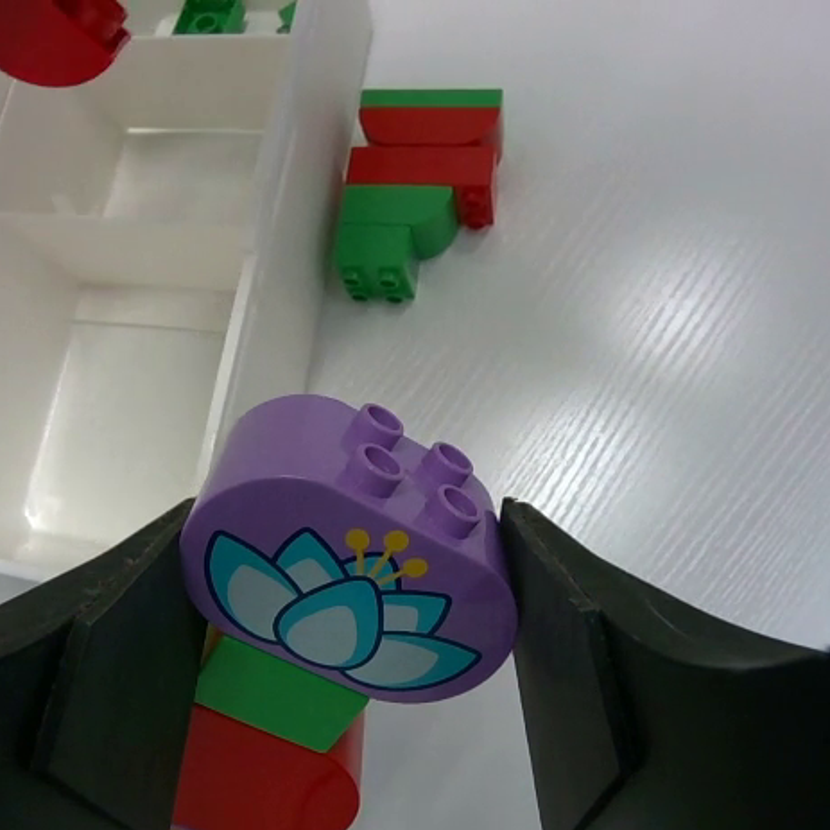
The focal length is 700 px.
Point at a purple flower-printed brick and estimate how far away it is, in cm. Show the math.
Location: (343, 547)
Opposite edges: (209, 476), (516, 617)
Apparent size = √((516 − 209)² + (617 − 476)²) = 338 px
Real size ≈ 5.9 cm
Depth = focal length × real size / apparent size = 700 × 5.9 / 338 = 12.2 cm
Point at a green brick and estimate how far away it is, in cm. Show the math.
Location: (248, 685)
Opposite edges: (204, 666), (346, 727)
Apparent size = √((346 − 204)² + (727 − 666)²) = 155 px
Real size ≈ 3.0 cm
Depth = focal length × real size / apparent size = 700 × 3.0 / 155 = 13.5 cm
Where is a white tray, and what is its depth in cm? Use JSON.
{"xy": [113, 285], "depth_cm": 34.1}
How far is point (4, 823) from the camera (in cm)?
6.9
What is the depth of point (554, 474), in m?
0.286
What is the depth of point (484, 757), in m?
0.265
